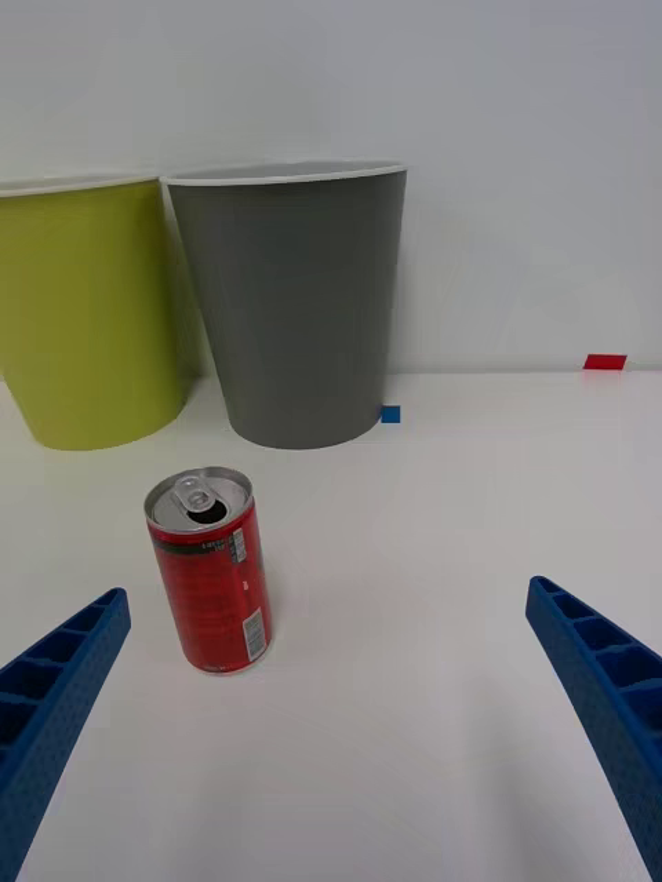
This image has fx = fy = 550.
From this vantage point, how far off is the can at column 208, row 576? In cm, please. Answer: Roughly 25.4 cm from the viewpoint.
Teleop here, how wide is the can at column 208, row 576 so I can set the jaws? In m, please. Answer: Somewhere near 0.050 m.
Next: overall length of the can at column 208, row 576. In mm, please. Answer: I'd guess 110 mm.
